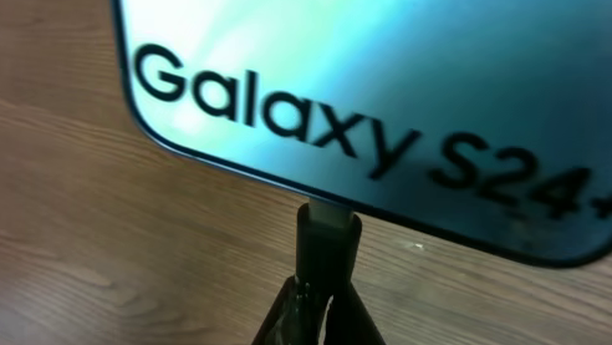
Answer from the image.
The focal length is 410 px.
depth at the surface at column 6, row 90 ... 57.8 centimetres.
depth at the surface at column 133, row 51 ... 5.9 centimetres.
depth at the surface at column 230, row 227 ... 41.0 centimetres.
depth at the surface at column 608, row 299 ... 27.8 centimetres.
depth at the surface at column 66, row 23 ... 54.3 centimetres.
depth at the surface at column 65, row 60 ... 53.6 centimetres.
